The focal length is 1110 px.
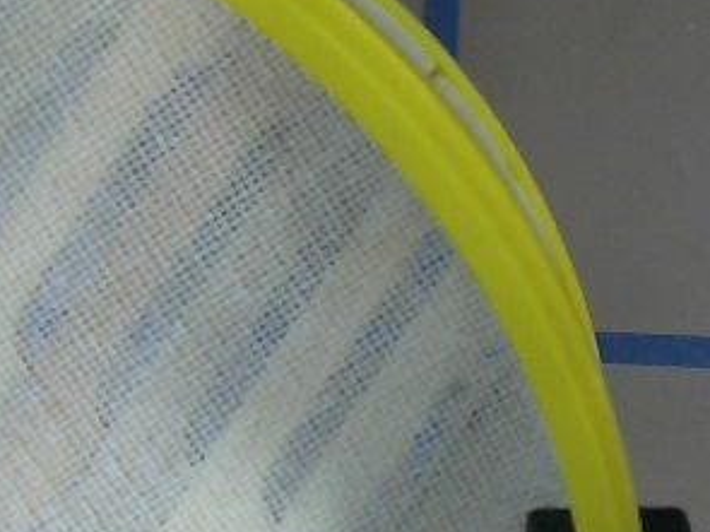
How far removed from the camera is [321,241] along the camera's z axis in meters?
0.156

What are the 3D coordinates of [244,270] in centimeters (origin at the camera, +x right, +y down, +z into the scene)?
(-1.5, 0.1, 16.0)

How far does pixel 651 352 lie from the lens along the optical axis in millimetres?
328

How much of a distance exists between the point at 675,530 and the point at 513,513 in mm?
23

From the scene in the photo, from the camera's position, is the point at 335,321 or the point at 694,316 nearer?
the point at 335,321

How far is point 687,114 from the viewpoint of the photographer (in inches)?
12.15

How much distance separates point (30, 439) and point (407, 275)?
0.196ft

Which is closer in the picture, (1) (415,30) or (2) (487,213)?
(2) (487,213)

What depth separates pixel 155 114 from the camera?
155 mm

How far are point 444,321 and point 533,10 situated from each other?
17.7cm

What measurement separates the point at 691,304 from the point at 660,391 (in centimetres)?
2.8

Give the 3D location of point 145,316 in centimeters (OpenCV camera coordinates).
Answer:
(-2.9, 0.7, 16.4)

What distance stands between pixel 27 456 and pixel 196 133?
0.054 m

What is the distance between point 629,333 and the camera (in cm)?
32.7

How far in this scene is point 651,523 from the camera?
15.0 cm

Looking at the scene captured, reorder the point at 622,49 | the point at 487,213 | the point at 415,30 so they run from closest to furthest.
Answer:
1. the point at 487,213
2. the point at 415,30
3. the point at 622,49

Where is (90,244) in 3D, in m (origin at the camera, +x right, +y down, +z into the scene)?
(-0.036, -0.003, 0.162)

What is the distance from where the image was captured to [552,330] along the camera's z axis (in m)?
0.126

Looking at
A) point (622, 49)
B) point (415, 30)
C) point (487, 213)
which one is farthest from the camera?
point (622, 49)

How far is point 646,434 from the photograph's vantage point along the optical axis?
334mm

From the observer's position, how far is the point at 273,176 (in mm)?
154

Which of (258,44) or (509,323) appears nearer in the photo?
(509,323)

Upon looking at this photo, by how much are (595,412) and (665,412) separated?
21.5cm
